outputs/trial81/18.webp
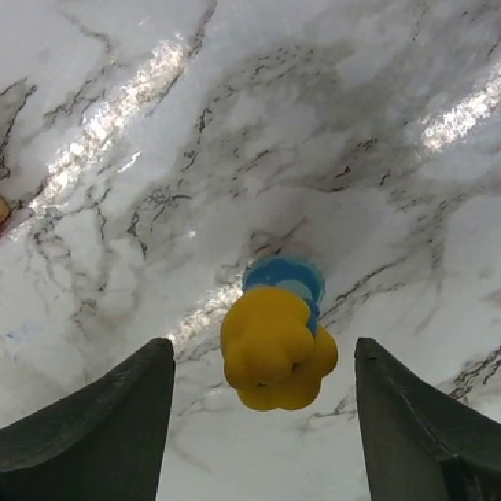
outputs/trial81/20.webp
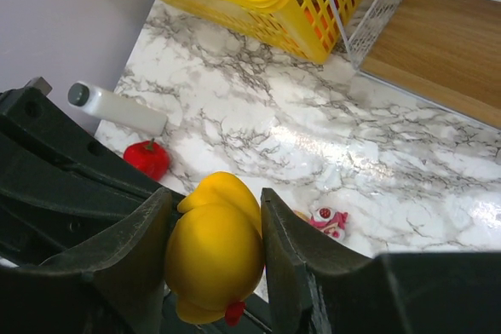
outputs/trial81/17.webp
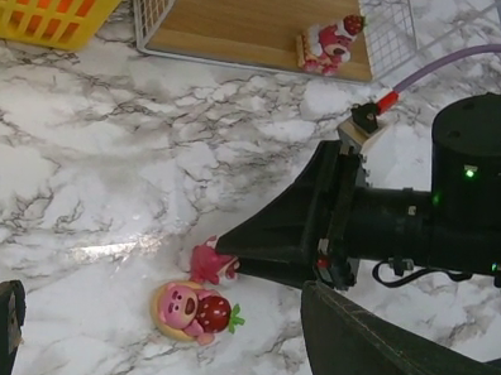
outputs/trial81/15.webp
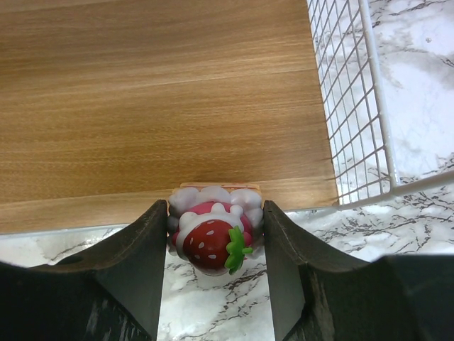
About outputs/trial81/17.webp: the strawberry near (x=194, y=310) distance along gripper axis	133 mm
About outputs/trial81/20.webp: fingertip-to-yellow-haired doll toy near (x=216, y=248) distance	36 mm
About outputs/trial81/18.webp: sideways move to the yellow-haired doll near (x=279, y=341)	5 mm to the right
